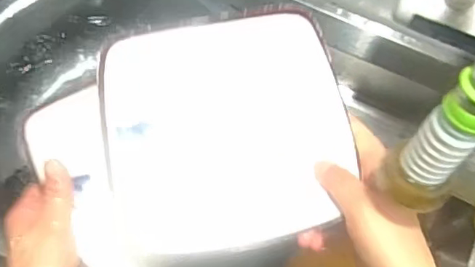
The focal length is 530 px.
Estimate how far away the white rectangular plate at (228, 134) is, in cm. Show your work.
Endpoints: (106, 155), (349, 118)
Actual size ≈ 19.9 cm
Size in pixels = √((349 - 106)² + (155 - 118)²) = 246 px
Depth = focal length × actual size / size in pixels = 530 × 19.9 / 246 = 42.9 cm
